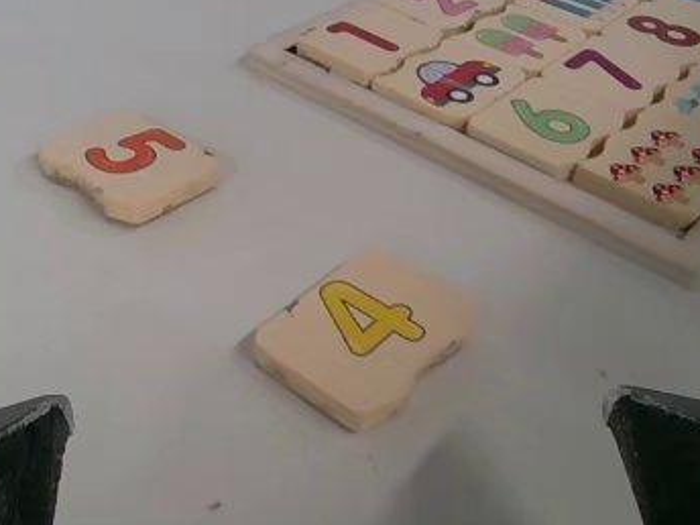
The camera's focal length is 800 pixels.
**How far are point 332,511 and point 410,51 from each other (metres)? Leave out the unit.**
0.141

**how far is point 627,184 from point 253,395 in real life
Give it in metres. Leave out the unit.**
0.102

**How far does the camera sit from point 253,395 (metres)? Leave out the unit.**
0.132

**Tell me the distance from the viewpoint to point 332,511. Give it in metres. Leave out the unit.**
0.117

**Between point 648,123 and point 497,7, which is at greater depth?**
point 497,7

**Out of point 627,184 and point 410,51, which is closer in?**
point 627,184

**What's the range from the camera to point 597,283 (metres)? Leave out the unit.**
0.166

